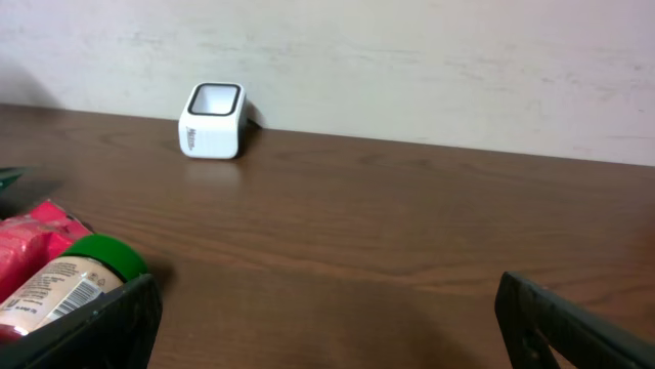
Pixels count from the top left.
Forward gap along the approach axis between gripper tips and the red packet at (39, 234)? A rough figure will do. -> 0.17 m.
Distance from the jaw tips to the white barcode scanner at (212, 119) along the approach axis? A rough figure will do. -> 0.40 m.
